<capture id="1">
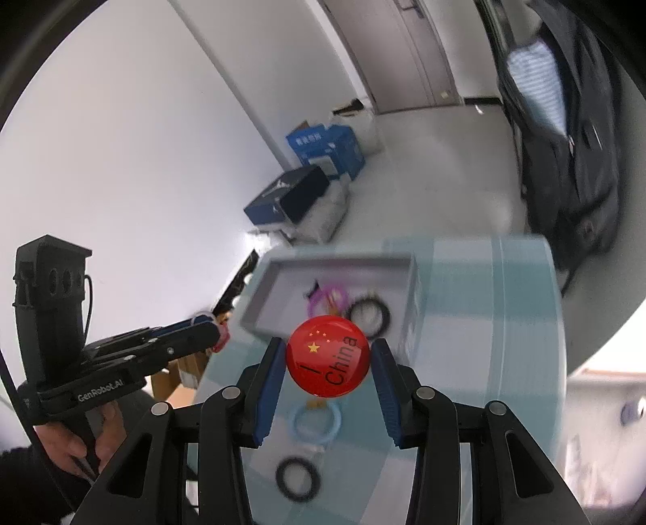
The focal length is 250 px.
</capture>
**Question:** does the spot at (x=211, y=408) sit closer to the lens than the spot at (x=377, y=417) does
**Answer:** Yes.

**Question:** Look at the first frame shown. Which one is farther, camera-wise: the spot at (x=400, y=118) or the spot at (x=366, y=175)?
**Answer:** The spot at (x=400, y=118).

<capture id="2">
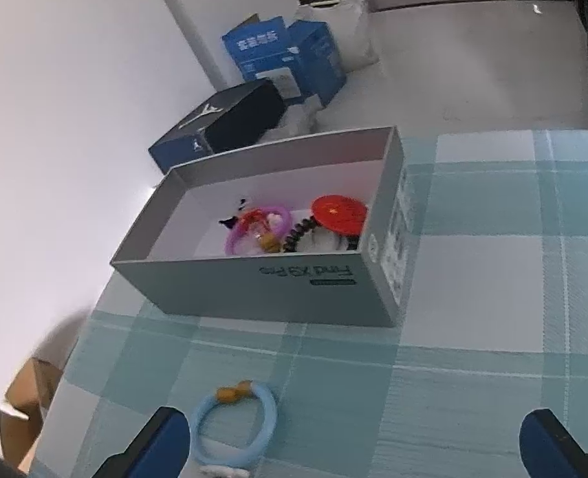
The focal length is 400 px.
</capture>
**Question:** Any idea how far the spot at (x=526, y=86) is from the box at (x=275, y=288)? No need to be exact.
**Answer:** Roughly 1.2 metres.

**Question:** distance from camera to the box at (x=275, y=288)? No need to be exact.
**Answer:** Roughly 0.2 metres.

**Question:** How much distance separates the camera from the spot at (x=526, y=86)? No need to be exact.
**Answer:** Roughly 1.0 metres.

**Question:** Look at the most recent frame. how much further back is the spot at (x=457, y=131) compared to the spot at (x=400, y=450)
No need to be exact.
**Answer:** Roughly 0.8 metres.

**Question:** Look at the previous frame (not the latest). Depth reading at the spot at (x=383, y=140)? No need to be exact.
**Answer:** Roughly 1.5 metres.

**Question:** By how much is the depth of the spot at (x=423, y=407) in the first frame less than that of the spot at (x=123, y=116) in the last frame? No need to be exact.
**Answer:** 1.0 metres.

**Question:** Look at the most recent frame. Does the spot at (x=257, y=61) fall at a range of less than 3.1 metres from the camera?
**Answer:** Yes.

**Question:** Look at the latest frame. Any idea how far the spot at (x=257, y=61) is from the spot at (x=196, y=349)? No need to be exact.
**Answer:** Roughly 1.3 metres.

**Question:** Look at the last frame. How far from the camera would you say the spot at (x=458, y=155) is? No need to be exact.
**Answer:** Roughly 0.3 metres.

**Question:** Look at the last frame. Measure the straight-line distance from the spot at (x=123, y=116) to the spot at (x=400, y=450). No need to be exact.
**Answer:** Roughly 1.1 metres.

